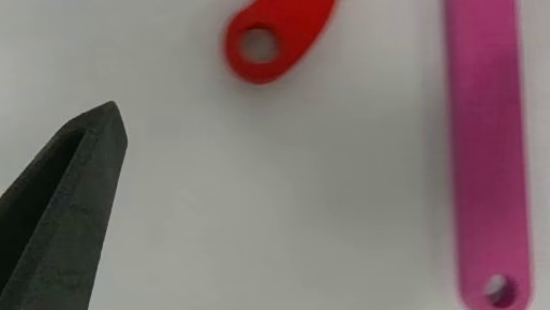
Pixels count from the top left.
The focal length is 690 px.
**Question:** Distance between pixel (146, 27) and the slanted pink strip near (485, 74) please
**Answer:** Close to 8.6 cm.

**Question:** From this vantage point, how far off is the slanted pink strip near (485, 74)?
**Answer:** Roughly 17.3 cm from the viewpoint.

**Question:** What is the direct line distance between pixel (503, 161) and pixel (307, 234)?
**Answer:** It's about 5.4 cm.

**Question:** Where along the depth axis is pixel (301, 90), counting from the camera?
**Answer:** 17.5 cm from the camera.

